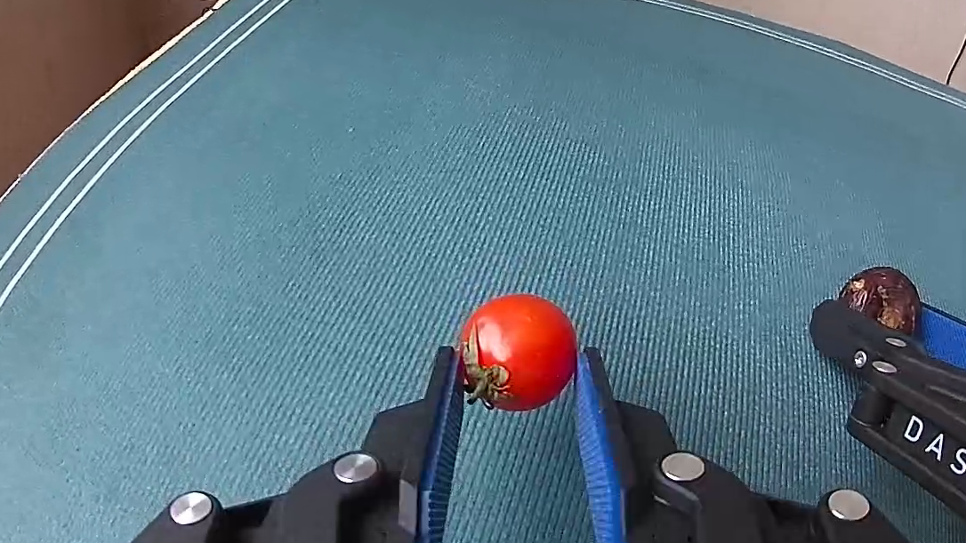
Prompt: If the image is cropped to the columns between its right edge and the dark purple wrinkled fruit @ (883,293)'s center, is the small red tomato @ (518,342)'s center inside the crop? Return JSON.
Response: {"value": "no"}

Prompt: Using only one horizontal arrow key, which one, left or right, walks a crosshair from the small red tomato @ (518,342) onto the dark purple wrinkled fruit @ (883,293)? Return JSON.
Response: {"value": "right"}

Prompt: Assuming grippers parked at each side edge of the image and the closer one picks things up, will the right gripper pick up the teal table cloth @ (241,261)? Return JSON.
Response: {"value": "no"}

